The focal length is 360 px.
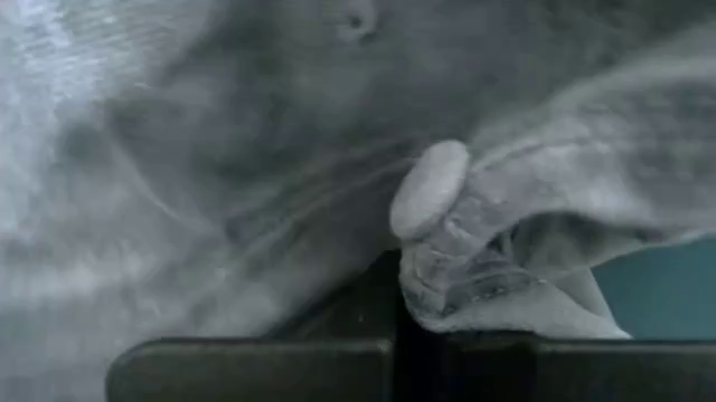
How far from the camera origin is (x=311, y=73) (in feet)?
0.382

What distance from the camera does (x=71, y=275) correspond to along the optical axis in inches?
4.80

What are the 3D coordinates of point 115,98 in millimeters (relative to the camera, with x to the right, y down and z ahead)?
(-78, -33, 114)

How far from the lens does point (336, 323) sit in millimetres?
63

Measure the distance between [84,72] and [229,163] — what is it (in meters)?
0.052

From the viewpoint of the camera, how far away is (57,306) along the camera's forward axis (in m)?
0.121

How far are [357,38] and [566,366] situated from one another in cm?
10.7

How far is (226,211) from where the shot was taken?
0.123 m

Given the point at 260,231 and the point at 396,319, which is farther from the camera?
the point at 260,231

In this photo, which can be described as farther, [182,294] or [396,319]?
[182,294]

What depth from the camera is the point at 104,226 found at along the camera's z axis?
0.122 meters

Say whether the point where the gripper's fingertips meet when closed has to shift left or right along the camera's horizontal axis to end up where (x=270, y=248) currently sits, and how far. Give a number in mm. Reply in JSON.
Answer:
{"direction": "left", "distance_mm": 40}

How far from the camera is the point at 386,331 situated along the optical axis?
59mm

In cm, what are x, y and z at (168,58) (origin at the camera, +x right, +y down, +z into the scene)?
(-6.1, -4.6, 11.4)

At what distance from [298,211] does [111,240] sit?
6.6 cm

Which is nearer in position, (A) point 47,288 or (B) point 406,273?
(B) point 406,273

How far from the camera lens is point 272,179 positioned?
0.399 feet

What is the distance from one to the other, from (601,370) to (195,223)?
0.392 feet

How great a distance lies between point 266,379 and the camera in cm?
3.5

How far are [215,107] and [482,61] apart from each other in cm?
8.7

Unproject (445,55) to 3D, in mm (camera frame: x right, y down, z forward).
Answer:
(27, -47, 113)

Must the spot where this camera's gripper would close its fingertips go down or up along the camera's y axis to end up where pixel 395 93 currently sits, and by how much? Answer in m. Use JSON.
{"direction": "up", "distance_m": 0.054}

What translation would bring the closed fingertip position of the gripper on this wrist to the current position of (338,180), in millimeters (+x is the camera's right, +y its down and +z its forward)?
(-17, -26, 10)

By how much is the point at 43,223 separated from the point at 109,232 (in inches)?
0.79

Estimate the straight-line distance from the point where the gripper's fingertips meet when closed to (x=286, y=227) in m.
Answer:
0.038
